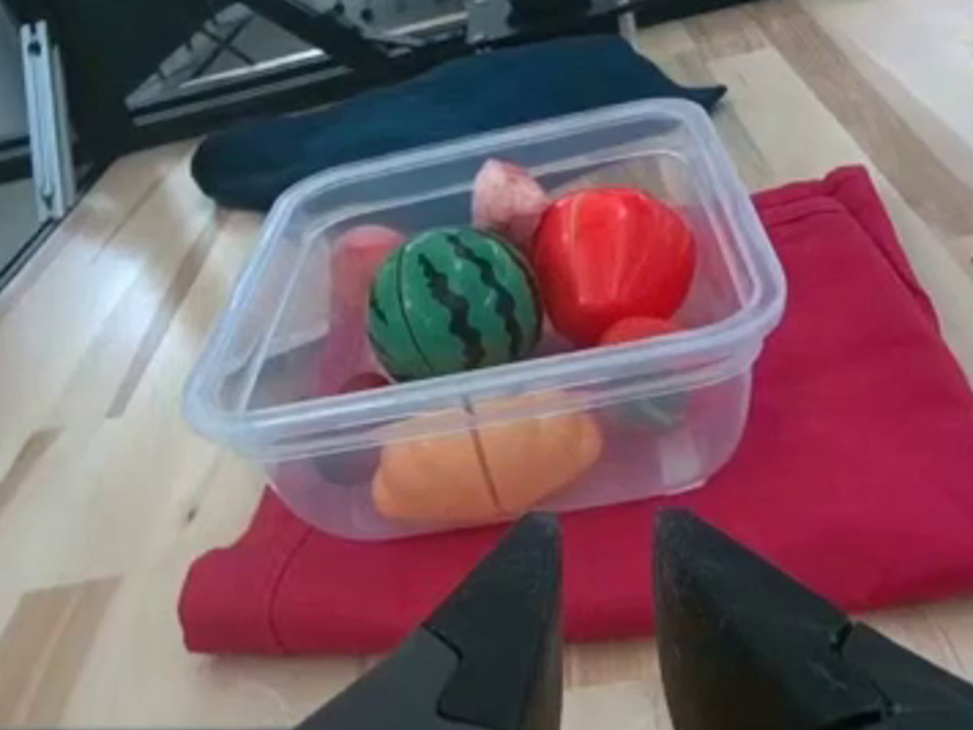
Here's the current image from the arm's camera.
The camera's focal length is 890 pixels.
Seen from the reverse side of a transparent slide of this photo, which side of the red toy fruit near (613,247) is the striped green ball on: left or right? right
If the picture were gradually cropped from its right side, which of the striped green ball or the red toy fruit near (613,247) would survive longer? the striped green ball
